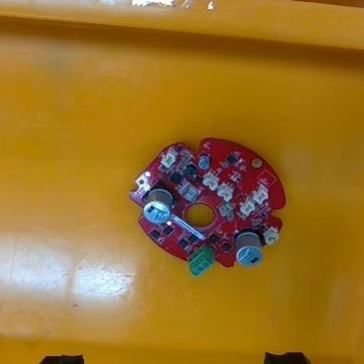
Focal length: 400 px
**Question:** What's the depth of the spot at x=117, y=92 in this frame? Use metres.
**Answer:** Approx. 0.225 metres

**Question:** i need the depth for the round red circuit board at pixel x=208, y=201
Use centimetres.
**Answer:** Approx. 24.2 centimetres

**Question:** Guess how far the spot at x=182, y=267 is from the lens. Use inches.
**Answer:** Approx. 10.7 inches

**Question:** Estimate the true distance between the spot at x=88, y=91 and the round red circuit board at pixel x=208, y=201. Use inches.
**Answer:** Approx. 3.8 inches

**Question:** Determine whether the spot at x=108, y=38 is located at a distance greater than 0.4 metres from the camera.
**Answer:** No

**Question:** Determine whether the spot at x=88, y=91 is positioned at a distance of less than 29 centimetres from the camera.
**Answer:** Yes

